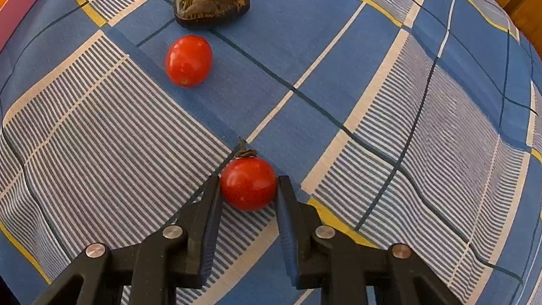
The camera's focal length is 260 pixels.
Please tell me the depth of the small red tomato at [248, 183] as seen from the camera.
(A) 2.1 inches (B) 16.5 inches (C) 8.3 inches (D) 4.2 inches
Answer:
D
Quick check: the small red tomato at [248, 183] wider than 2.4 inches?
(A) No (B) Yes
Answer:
A
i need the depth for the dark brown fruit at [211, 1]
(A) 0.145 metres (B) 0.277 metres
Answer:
A
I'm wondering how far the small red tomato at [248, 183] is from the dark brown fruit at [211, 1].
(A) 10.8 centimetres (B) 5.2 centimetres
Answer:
A
